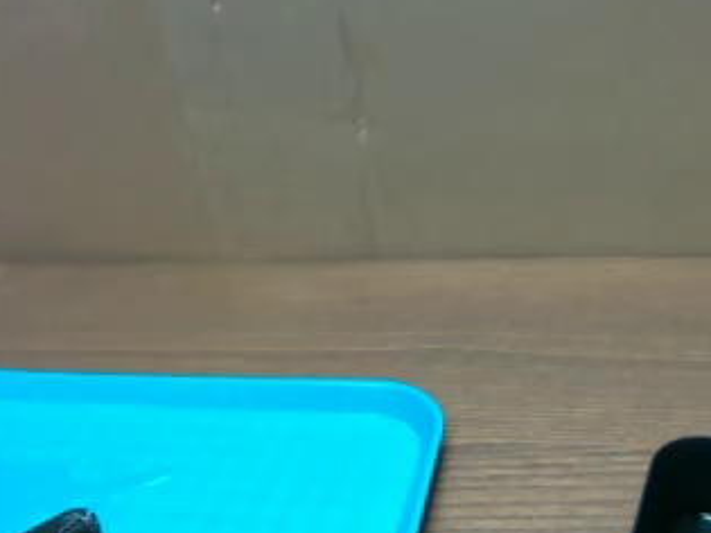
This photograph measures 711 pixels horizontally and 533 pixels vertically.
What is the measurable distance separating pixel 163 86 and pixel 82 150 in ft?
0.352

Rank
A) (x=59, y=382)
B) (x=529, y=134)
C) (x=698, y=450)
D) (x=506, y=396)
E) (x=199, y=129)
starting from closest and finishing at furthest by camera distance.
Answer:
(x=698, y=450) → (x=506, y=396) → (x=59, y=382) → (x=529, y=134) → (x=199, y=129)

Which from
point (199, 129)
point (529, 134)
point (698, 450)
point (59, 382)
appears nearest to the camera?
point (698, 450)

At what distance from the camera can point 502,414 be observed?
423 millimetres

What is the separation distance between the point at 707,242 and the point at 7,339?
56.4cm

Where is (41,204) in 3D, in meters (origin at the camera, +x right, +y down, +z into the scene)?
(-0.291, -0.058, 0.735)

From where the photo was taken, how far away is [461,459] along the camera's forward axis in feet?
1.285

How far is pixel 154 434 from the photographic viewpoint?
1.486ft

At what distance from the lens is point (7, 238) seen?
0.766 m

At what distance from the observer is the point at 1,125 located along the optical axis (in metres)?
0.708

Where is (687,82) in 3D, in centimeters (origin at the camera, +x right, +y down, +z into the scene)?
(24.9, -13.8, 52.3)

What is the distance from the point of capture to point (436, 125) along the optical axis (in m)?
0.592

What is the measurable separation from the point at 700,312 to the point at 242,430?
32.1cm

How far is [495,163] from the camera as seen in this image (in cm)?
59.3

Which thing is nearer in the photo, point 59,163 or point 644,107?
point 644,107

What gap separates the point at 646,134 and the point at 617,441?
272 millimetres

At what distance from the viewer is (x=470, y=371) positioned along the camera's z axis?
47.0 cm

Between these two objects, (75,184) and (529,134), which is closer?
(529,134)

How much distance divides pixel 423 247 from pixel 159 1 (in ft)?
0.954

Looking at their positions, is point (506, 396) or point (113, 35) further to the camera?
point (113, 35)

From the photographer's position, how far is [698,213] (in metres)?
0.563

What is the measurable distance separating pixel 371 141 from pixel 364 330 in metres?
0.167

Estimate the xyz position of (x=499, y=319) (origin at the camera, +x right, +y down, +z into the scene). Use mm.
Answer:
(107, 39, 529)
